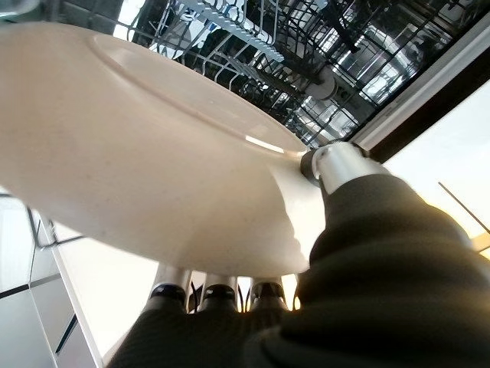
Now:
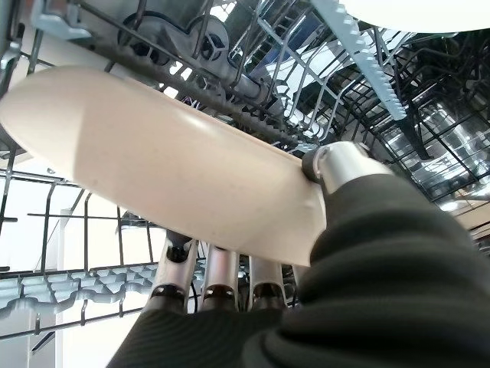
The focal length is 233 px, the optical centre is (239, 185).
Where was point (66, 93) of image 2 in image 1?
out of view
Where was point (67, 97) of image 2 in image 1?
out of view
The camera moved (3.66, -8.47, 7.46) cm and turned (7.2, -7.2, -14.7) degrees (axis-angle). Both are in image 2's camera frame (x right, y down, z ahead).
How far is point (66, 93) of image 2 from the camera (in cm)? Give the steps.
Match in image 1: out of view, so can't triangulate
Estimated depth: about 8.4 cm
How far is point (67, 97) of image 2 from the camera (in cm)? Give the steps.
Match in image 1: out of view, so can't triangulate
Estimated depth: about 8.3 cm
